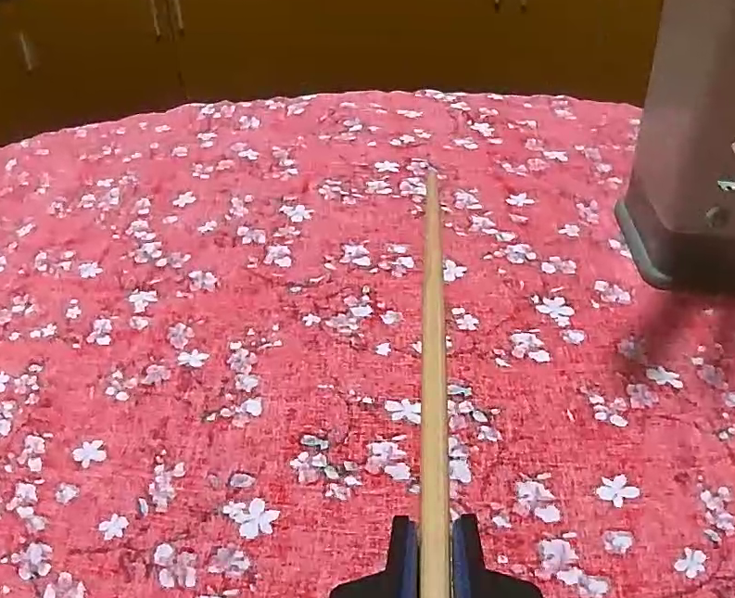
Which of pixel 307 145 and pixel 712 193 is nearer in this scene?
pixel 712 193

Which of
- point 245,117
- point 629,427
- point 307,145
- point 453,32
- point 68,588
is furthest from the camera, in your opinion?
point 453,32

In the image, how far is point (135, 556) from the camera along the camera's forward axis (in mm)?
124

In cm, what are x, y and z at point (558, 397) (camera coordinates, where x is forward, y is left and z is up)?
(15.2, -5.3, -2.7)

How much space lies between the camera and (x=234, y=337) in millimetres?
179

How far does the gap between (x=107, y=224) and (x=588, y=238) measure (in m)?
0.205

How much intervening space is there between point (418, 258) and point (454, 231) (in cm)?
2.2

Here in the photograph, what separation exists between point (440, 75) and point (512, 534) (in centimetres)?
129.6

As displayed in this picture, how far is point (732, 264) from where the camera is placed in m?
0.176

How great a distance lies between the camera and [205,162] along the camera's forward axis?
272 millimetres

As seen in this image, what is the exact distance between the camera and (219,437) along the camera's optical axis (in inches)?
5.93

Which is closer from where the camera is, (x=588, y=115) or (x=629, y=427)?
(x=629, y=427)

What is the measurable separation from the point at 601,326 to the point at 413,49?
121.3 centimetres

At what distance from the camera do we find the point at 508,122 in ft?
0.932

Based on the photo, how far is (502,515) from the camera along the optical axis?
127mm

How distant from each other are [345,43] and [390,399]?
1237mm

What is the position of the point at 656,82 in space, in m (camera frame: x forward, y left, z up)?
(0.173, -0.098, 0.080)

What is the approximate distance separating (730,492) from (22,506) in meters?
0.198

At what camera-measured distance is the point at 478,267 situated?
19.7 cm

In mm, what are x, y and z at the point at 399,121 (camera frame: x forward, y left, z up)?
(287, -15, 92)

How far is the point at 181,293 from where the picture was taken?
7.83 inches

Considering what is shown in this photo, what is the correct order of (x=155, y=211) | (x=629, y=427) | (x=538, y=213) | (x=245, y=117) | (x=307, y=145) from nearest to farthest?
1. (x=629, y=427)
2. (x=538, y=213)
3. (x=155, y=211)
4. (x=307, y=145)
5. (x=245, y=117)
